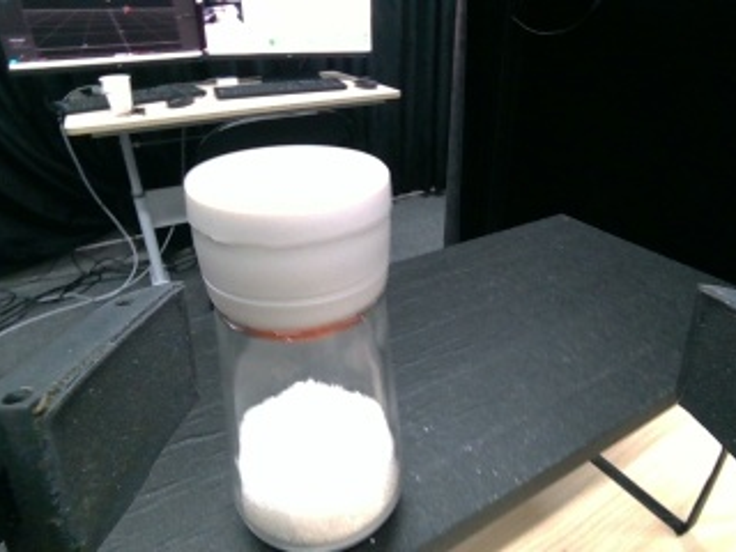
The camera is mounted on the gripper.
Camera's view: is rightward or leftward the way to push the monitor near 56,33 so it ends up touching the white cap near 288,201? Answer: Rightward
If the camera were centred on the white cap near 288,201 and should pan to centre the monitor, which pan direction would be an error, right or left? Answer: Right
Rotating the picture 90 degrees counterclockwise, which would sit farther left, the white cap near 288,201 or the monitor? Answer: The monitor
